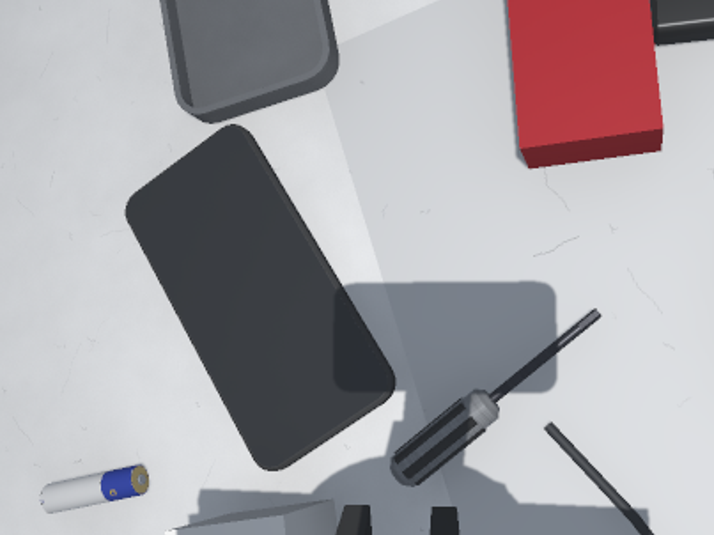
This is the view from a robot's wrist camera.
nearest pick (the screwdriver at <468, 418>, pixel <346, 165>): the screwdriver at <468, 418>
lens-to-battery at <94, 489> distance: 0.373 m
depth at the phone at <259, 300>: 0.367 m
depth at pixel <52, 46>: 0.445 m
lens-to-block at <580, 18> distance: 0.314 m
